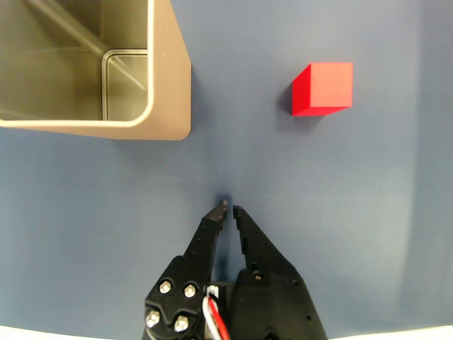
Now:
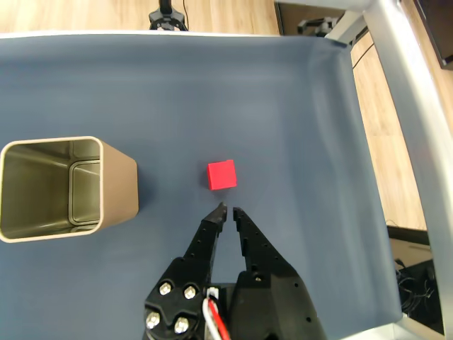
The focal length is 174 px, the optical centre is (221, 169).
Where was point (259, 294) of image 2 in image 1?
on the gripper
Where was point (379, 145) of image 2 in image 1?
out of view
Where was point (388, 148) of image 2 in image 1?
out of view
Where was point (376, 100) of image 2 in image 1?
out of view
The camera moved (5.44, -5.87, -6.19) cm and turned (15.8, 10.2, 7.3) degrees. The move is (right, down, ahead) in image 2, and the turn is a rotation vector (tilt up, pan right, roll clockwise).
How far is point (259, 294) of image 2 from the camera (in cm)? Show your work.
Same point in image 1: it moves with the camera, so can't triangulate
Estimated depth ≈ 7.3 cm
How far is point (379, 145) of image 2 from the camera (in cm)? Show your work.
Same point in image 1: out of view, so can't triangulate
Estimated depth ≈ 100.4 cm
